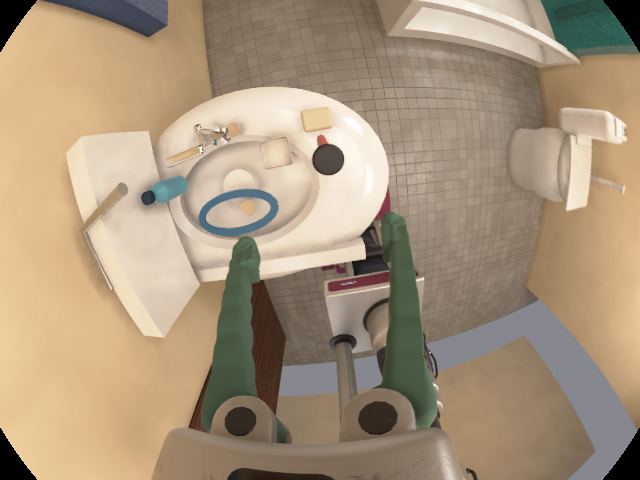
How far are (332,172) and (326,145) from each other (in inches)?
1.20

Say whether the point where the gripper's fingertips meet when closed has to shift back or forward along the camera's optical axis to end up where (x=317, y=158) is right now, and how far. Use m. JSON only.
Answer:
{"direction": "forward", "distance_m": 0.056}

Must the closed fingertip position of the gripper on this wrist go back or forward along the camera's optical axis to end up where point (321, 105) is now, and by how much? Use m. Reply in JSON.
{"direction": "forward", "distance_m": 0.381}

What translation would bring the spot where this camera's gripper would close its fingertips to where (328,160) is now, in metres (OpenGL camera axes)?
(0.010, 0.084, -0.057)

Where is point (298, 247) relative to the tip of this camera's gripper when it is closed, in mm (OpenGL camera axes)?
(-69, -26, -556)

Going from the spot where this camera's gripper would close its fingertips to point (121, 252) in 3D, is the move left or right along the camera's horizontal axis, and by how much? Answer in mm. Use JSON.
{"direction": "left", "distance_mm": 487}

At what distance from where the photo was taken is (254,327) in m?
1.46

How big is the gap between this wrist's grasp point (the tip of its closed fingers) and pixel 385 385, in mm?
131

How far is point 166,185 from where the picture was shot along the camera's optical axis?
521mm

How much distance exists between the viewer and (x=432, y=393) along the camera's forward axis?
4.3 centimetres

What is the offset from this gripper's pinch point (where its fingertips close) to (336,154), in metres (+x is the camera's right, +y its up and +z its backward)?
(0.019, 0.090, -0.054)

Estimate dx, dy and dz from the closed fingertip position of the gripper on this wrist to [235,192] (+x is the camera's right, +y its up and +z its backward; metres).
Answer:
(-0.255, 0.142, -0.461)

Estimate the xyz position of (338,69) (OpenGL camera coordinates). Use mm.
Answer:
(124, 1140, -1189)

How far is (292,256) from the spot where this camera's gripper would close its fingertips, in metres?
0.54

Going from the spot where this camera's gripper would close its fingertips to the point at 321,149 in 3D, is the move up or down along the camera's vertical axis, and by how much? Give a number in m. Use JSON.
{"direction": "up", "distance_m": 0.095}

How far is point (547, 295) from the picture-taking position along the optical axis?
153.0 centimetres

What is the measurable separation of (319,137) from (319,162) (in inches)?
8.44

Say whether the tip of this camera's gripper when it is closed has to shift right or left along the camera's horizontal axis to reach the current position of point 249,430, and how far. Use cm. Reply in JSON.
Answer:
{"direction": "left", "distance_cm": 1.6}

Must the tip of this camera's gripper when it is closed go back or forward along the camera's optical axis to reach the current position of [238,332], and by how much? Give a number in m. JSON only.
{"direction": "back", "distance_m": 0.093}
